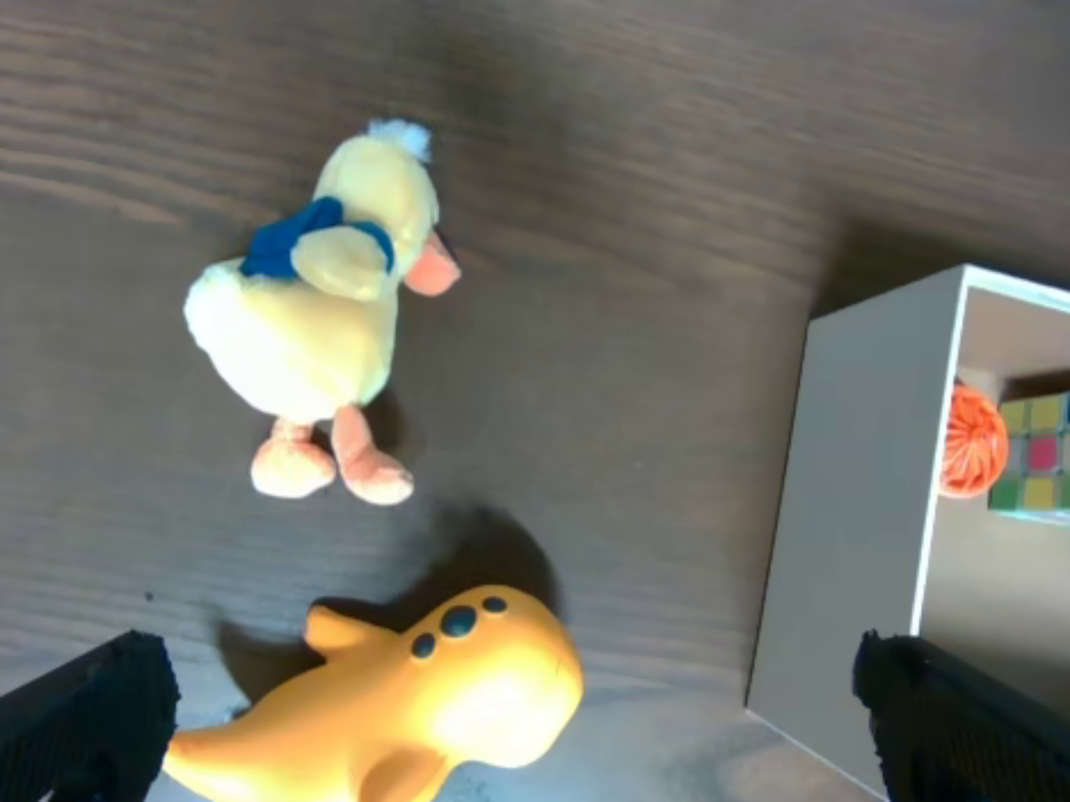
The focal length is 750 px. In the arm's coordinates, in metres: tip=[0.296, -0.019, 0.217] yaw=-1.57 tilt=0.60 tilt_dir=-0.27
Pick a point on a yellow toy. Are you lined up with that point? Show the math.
Yellow toy: pixel (453, 693)
Going straight down, the gripper lands at: (411, 554)
Error right in the image ≈ 0.013 m
Error up in the image ≈ -0.044 m
Image right, in the arm's axes = (cos(yaw), sin(yaw)) = (cos(-1.57), sin(-1.57)) = (0.001, -1.000)
Image up, in the arm's axes = (-sin(yaw), cos(yaw)) = (1.000, 0.001)
Move = error right * image right + error up * image up = 0.013 * (0.001, -1.000) + (-0.044) * (1.000, 0.001) = (-0.044, -0.013) m
New position = tip + move = (0.296, -0.019) + (-0.044, -0.013) = (0.252, -0.032) m
Distance to move = sqrt((-0.044)^2 + (-0.013)^2) = 0.046 m
Lined up (within 0.02 m)? 0.046 >= 0.02, so no
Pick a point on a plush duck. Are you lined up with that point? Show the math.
Plush duck: pixel (291, 307)
Going straight down, the gripper lands at: (411, 554)
Error right in the image ≈ -0.048 m
Error up in the image ≈ 0.089 m
Image right, in the arm's axes = (cos(yaw), sin(yaw)) = (cos(-1.57), sin(-1.57)) = (0.001, -1.000)
Image up, in the arm's axes = (-sin(yaw), cos(yaw)) = (1.000, 0.001)
Move = error right * image right + error up * image up = -0.048 * (0.001, -1.000) + 0.089 * (1.000, 0.001) = (0.089, 0.048) m
New position = tip + move = (0.296, -0.019) + (0.089, 0.048) = (0.385, 0.029) m
Distance to move = sqrt(0.089^2 + 0.048^2) = 0.101 m
Lined up (within 0.02 m)? 0.101 >= 0.02, so no
